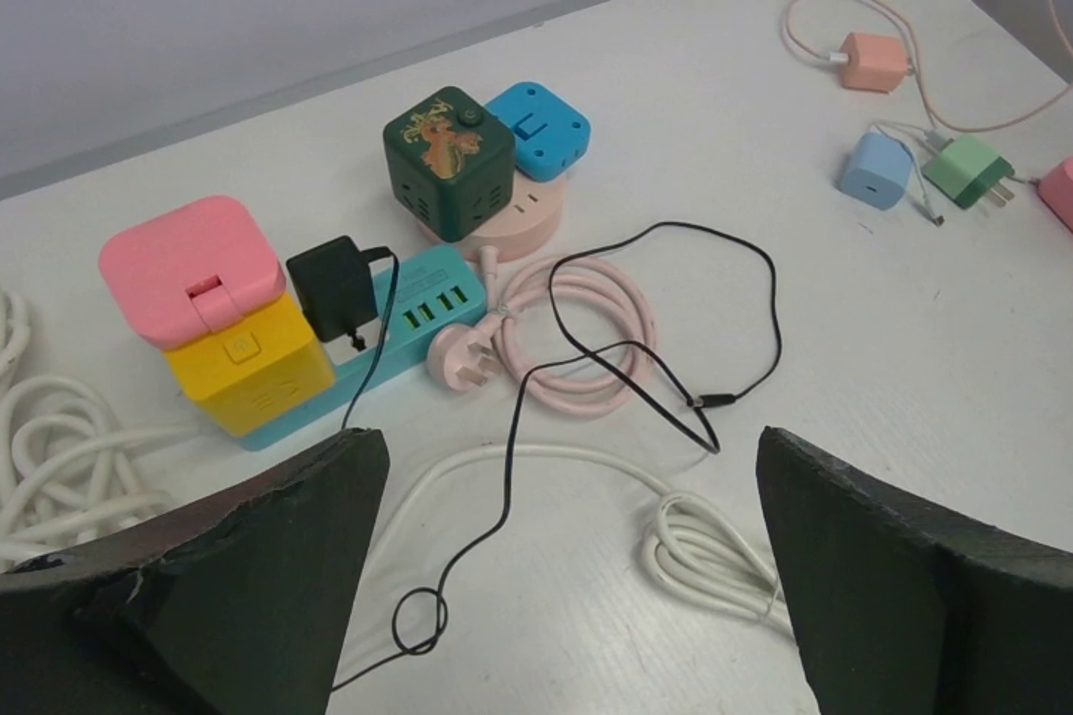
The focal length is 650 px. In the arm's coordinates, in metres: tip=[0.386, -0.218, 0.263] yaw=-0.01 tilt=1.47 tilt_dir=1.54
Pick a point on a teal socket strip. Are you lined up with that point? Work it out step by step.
Teal socket strip: pixel (426, 298)
Spot straight below the gripper: (519, 634)
Gap right in the picture ~ -0.063 m
Gap up in the picture ~ 0.165 m
Picture right, in the arm's axes = (cos(yaw), sin(yaw)) = (cos(-0.01), sin(-0.01)) = (1.000, -0.010)
Picture up, in the arm's axes = (-sin(yaw), cos(yaw)) = (0.010, 1.000)
Move = gap right * picture right + gap up * picture up = -0.063 * (1.000, -0.010) + 0.165 * (0.010, 1.000) = (-0.061, 0.166) m
New position = tip + move = (0.386, -0.218) + (-0.061, 0.166) = (0.325, -0.052) m
Length of the move = sqrt((-0.061)**2 + 0.166**2) = 0.177 m
Lined up (within 0.02 m)? 0.177 >= 0.02, so no
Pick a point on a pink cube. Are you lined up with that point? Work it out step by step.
Pink cube: pixel (179, 261)
Spot straight below the gripper: (519, 634)
Gap right in the picture ~ -0.155 m
Gap up in the picture ~ 0.117 m
Picture right, in the arm's axes = (cos(yaw), sin(yaw)) = (cos(-0.01), sin(-0.01)) = (1.000, -0.010)
Picture up, in the arm's axes = (-sin(yaw), cos(yaw)) = (0.010, 1.000)
Move = gap right * picture right + gap up * picture up = -0.155 * (1.000, -0.010) + 0.117 * (0.010, 1.000) = (-0.154, 0.119) m
New position = tip + move = (0.386, -0.218) + (-0.154, 0.119) = (0.232, -0.099) m
Length of the move = sqrt((-0.154)**2 + 0.119**2) = 0.195 m
Lined up (within 0.02 m)? 0.195 >= 0.02, so no
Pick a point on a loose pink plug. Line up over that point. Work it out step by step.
Loose pink plug: pixel (459, 356)
Spot straight below the gripper: (519, 634)
Gap right in the picture ~ -0.041 m
Gap up in the picture ~ 0.136 m
Picture right, in the arm's axes = (cos(yaw), sin(yaw)) = (cos(-0.01), sin(-0.01)) = (1.000, -0.010)
Picture up, in the arm's axes = (-sin(yaw), cos(yaw)) = (0.010, 1.000)
Move = gap right * picture right + gap up * picture up = -0.041 * (1.000, -0.010) + 0.136 * (0.010, 1.000) = (-0.040, 0.136) m
New position = tip + move = (0.386, -0.218) + (-0.040, 0.136) = (0.346, -0.082) m
Length of the move = sqrt((-0.040)**2 + 0.136**2) = 0.142 m
Lined up already (within 0.02 m)? 0.142 >= 0.02, so no
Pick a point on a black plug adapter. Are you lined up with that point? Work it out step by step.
Black plug adapter: pixel (334, 288)
Spot straight below the gripper: (519, 634)
Gap right in the picture ~ -0.101 m
Gap up in the picture ~ 0.138 m
Picture right, in the arm's axes = (cos(yaw), sin(yaw)) = (cos(-0.01), sin(-0.01)) = (1.000, -0.010)
Picture up, in the arm's axes = (-sin(yaw), cos(yaw)) = (0.010, 1.000)
Move = gap right * picture right + gap up * picture up = -0.101 * (1.000, -0.010) + 0.138 * (0.010, 1.000) = (-0.100, 0.139) m
New position = tip + move = (0.386, -0.218) + (-0.100, 0.139) = (0.286, -0.079) m
Length of the move = sqrt((-0.100)**2 + 0.139**2) = 0.171 m
Lined up (within 0.02 m)? 0.171 >= 0.02, so no
